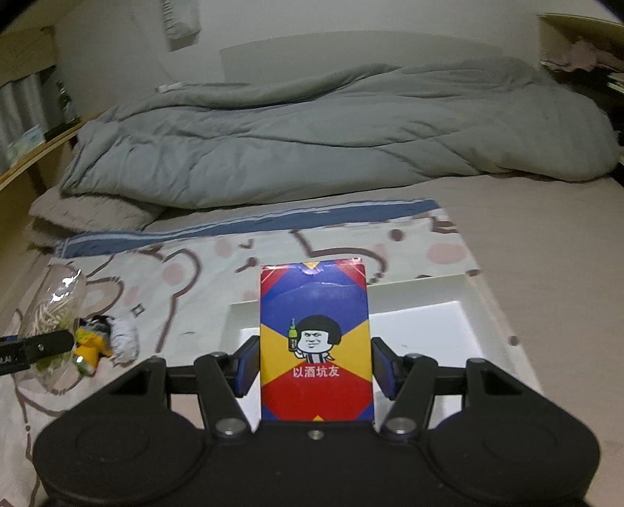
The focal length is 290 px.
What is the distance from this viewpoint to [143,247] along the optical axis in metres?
0.53

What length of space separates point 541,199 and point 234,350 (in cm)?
75.4

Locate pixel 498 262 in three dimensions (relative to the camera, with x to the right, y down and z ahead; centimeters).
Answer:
(31.4, -1.4, 43.8)

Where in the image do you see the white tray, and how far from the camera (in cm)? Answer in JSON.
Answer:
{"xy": [464, 308], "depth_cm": 35.6}

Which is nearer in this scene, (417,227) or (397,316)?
(397,316)

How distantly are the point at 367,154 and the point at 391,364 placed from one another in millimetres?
617

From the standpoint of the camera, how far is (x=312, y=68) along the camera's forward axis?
0.91m

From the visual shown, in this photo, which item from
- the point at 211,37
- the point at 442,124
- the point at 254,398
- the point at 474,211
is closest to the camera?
the point at 254,398

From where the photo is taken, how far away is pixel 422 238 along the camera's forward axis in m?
0.47

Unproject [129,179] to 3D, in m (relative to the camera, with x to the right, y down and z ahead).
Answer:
(-0.472, -0.227, 0.586)

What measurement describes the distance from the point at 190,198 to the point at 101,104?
954 mm

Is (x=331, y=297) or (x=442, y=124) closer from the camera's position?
(x=331, y=297)

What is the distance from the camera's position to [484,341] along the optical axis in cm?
30.7

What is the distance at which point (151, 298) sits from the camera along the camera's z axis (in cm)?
44.9

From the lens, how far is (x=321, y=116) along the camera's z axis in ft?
2.16

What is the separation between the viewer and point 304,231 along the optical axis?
1.652 feet

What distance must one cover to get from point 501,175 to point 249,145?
0.68m

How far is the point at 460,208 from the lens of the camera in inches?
22.13
